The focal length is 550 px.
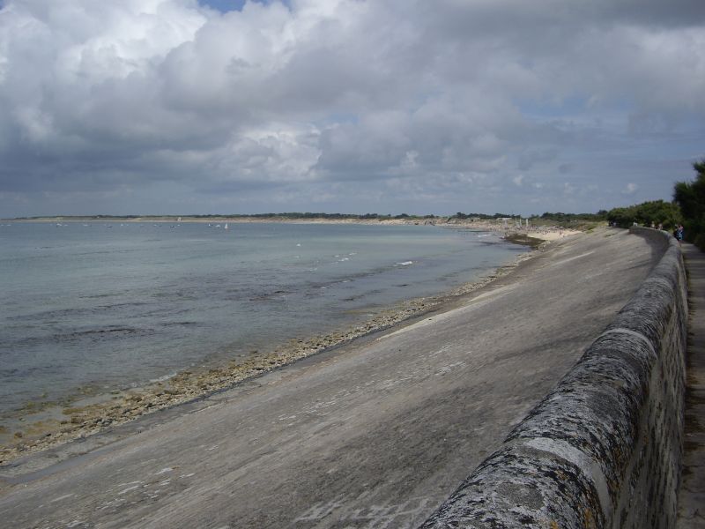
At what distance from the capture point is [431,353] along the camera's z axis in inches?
510

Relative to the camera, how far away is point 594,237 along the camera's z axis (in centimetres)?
6275

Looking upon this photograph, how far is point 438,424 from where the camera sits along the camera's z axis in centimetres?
712

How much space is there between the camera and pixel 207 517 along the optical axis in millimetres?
6043

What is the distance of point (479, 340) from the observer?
42.5ft

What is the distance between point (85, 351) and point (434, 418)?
1670 centimetres

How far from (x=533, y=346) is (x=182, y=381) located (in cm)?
1028

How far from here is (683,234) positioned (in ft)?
125

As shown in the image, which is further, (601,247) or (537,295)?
(601,247)

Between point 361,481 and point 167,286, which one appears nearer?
point 361,481

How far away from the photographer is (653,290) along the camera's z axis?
6500mm

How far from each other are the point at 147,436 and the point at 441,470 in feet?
25.2

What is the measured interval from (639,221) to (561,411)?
69634 mm

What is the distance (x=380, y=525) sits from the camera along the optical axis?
4.88 metres

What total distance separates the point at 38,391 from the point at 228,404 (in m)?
6.53

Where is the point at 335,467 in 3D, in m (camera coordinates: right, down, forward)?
(-0.20, 2.41, 6.52)

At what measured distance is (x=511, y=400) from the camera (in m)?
7.28

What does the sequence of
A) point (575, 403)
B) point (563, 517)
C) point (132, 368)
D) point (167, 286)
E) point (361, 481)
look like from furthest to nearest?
point (167, 286) → point (132, 368) → point (361, 481) → point (575, 403) → point (563, 517)

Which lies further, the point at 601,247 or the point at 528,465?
the point at 601,247

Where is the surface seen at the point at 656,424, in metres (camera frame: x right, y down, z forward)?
(1.99, 1.04, 3.59)

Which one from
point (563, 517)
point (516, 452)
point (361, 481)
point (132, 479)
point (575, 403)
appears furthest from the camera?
point (132, 479)

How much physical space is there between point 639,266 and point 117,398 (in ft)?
57.8

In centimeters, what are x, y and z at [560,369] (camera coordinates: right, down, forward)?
(304, 154, 804)
